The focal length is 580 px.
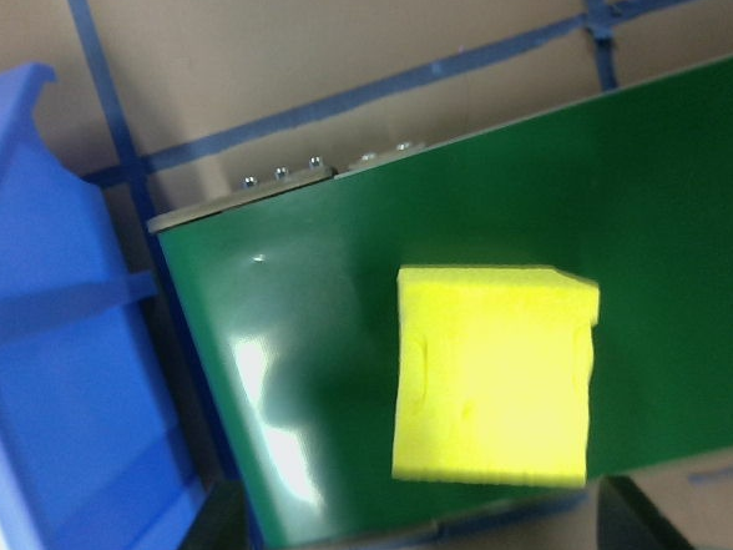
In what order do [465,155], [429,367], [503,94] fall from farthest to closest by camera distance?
[503,94] → [465,155] → [429,367]

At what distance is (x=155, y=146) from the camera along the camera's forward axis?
0.997ft

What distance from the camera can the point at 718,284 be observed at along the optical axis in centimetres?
21.3

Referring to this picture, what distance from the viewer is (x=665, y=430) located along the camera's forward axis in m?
0.222

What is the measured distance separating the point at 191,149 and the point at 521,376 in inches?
8.08

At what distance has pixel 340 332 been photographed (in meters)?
0.232

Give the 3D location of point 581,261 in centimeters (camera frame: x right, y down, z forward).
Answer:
(8.2, -0.5, 22.0)

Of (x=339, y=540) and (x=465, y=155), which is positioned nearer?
(x=465, y=155)

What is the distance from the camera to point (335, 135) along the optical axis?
11.50 inches

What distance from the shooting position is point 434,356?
0.645 ft

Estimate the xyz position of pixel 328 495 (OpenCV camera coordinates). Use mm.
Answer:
(-16, 93, 241)

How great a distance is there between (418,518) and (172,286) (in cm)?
17.3

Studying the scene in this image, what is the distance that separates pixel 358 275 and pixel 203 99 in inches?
5.46

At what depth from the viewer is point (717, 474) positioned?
0.292m

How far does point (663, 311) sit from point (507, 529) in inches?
6.28

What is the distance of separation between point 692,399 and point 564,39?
171 mm

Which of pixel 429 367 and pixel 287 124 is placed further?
pixel 287 124

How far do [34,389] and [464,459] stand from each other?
0.156m

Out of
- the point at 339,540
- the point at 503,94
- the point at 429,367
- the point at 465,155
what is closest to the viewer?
the point at 429,367

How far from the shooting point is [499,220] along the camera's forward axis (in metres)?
0.221

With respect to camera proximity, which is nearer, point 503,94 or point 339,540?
point 339,540

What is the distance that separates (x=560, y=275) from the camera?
0.704 ft

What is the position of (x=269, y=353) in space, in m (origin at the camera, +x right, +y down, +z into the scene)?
(-0.040, 0.032, 0.236)
